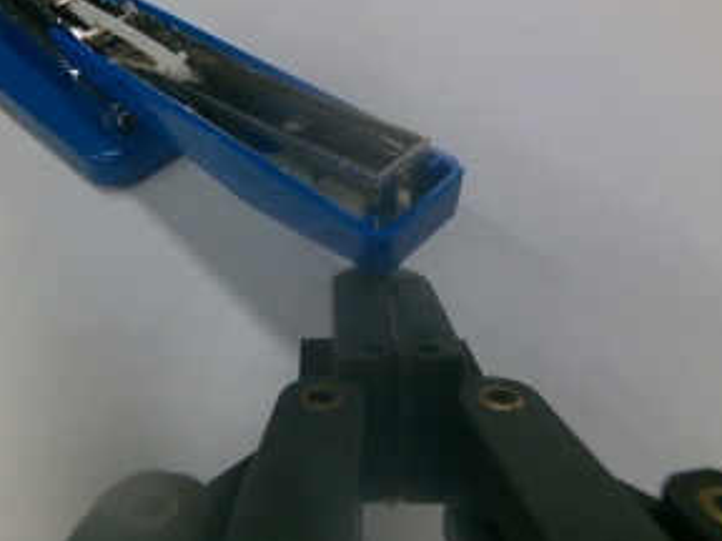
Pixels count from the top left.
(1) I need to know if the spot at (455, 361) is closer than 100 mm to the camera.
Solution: Yes
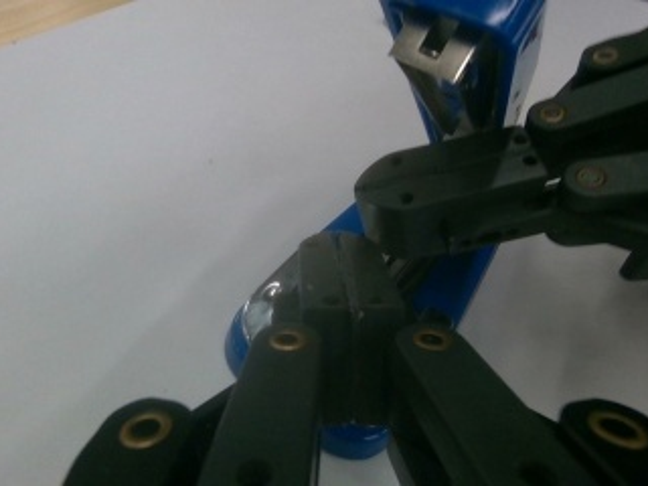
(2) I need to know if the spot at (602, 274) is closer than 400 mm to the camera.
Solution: Yes
